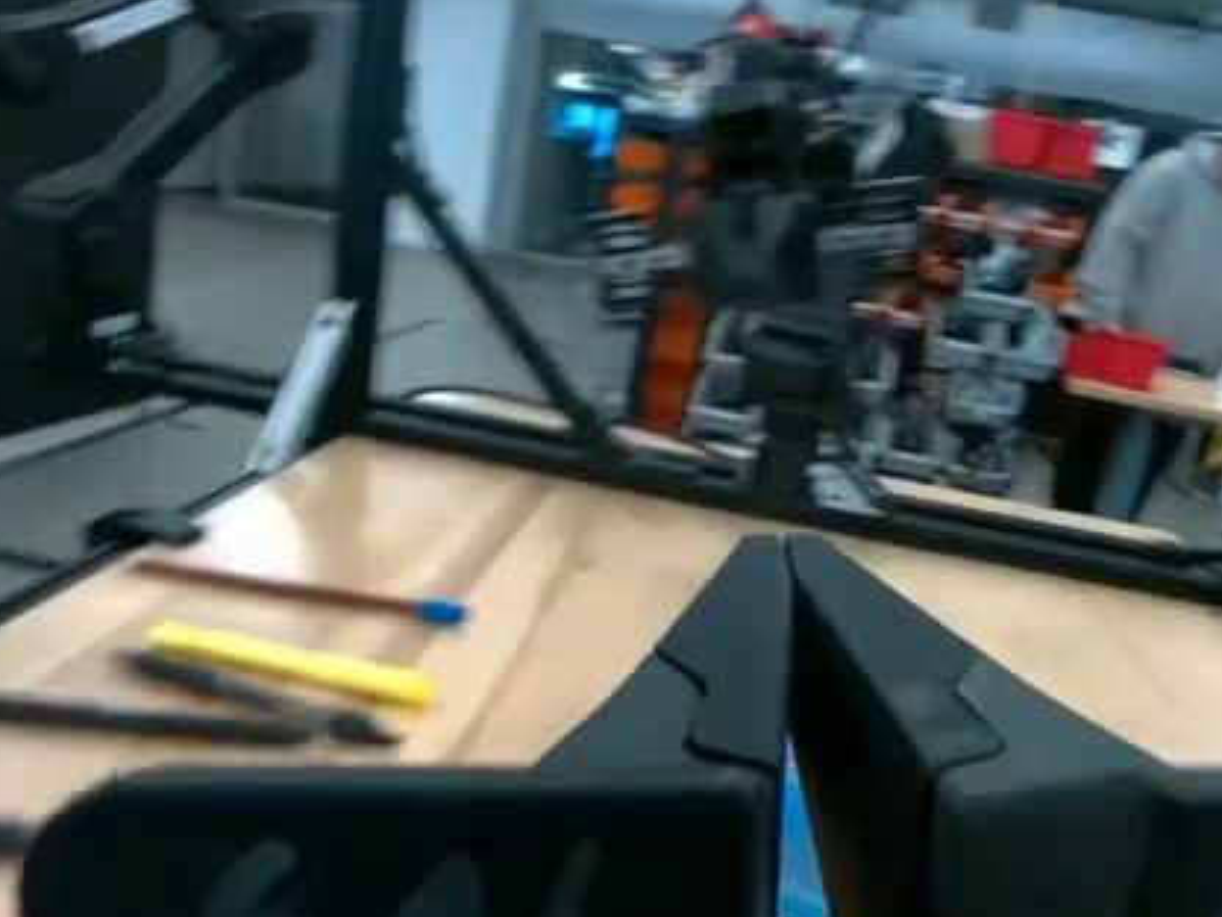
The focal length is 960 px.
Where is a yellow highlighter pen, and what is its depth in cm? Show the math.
Position in the image: (351, 677)
Endpoints: (148, 633), (432, 693)
Size in pixels = √((432 − 148)² + (693 − 633)²) = 290 px
Real size ≈ 13.9 cm
Depth = focal length × real size / size in pixels = 960 × 13.9 / 290 = 46.0 cm
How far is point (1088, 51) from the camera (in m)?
4.677
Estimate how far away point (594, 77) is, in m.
4.914
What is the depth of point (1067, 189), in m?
2.330
